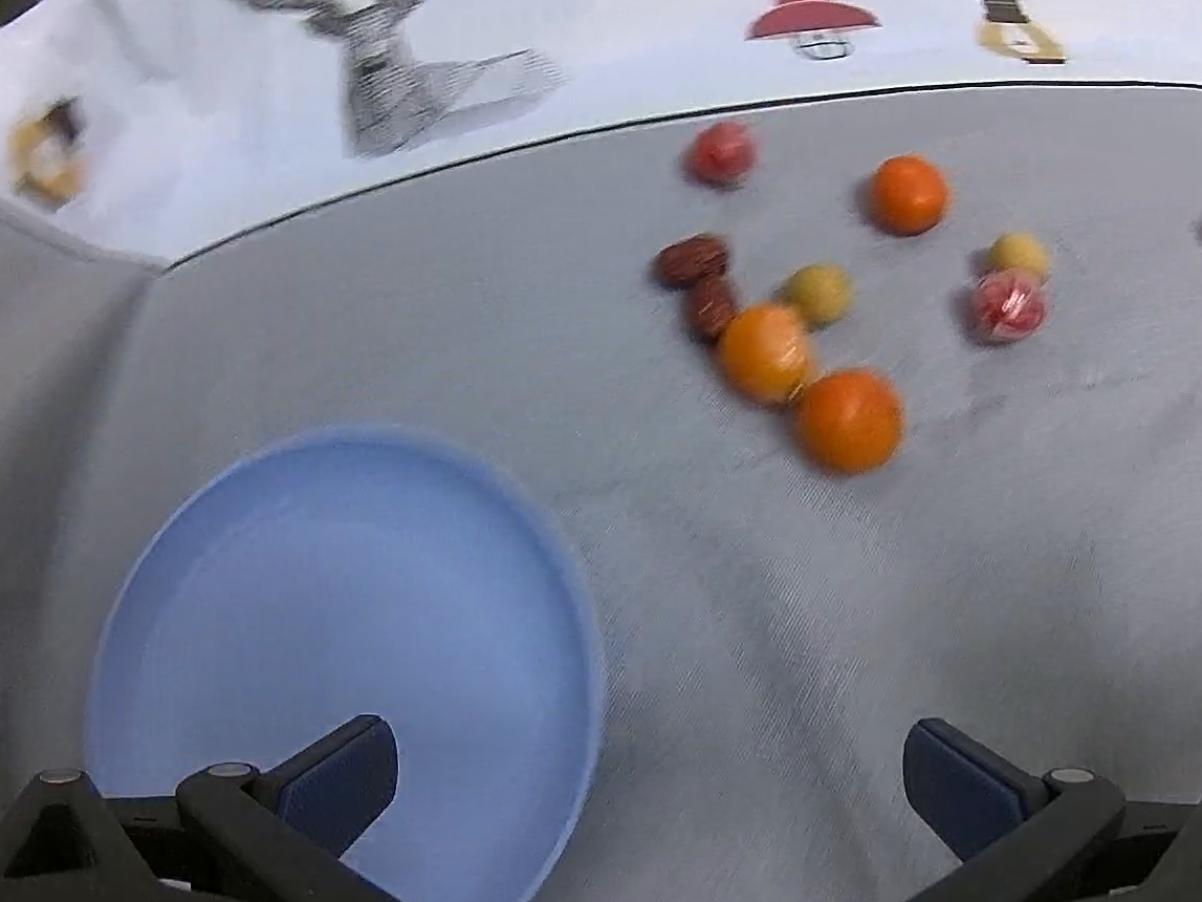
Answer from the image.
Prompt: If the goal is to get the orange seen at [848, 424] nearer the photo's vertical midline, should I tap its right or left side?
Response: Right.

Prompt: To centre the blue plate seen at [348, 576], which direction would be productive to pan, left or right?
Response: Left.

